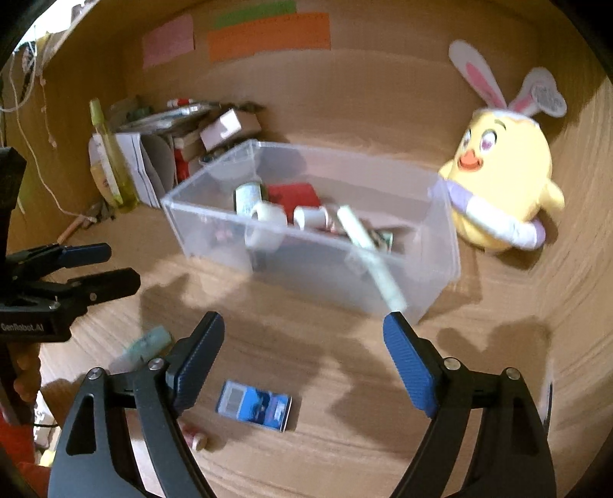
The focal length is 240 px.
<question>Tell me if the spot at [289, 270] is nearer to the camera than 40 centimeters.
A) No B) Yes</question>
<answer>B</answer>
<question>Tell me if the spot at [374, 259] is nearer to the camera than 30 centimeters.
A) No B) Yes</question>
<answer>B</answer>
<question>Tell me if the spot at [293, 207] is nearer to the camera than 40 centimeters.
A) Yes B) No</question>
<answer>A</answer>
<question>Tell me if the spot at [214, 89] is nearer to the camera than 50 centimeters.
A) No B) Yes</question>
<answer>B</answer>
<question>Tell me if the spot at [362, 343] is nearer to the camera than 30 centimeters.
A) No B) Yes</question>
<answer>B</answer>
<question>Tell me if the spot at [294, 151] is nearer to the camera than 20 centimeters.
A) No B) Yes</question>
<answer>A</answer>
